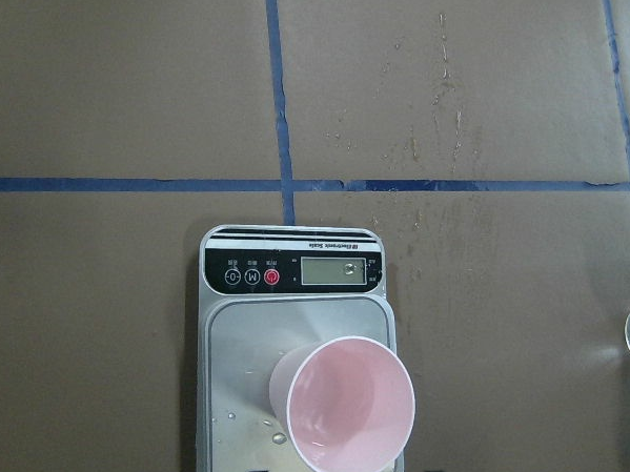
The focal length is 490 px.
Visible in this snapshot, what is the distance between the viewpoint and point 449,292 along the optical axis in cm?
43.9

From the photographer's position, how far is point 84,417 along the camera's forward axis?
1.095 ft

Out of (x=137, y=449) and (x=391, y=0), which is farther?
(x=391, y=0)

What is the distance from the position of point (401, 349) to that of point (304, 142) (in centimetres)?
19.4

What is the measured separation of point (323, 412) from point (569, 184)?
0.35m

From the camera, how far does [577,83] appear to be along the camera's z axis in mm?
524

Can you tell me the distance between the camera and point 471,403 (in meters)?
0.43

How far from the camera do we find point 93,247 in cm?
35.0

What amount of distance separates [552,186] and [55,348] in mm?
465

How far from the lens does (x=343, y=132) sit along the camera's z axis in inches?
16.79

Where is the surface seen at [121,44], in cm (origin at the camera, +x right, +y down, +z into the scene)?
(-14.9, -14.8, 37.6)

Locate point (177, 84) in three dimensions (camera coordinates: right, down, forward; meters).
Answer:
(-0.109, -0.120, 0.385)

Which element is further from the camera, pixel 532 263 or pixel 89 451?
pixel 532 263

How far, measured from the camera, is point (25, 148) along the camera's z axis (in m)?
0.34

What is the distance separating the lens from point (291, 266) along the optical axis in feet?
1.23

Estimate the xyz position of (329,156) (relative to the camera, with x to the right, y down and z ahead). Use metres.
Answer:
(0.013, -0.069, 0.419)

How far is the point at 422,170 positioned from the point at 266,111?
150 mm

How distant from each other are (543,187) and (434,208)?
12.9 cm

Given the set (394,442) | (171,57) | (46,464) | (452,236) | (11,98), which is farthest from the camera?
(452,236)

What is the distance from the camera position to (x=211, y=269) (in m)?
0.35

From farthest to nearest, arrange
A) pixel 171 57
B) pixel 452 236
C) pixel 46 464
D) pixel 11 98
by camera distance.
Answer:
1. pixel 452 236
2. pixel 171 57
3. pixel 11 98
4. pixel 46 464

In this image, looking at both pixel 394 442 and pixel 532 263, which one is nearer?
pixel 394 442

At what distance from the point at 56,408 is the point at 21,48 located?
25.6 centimetres
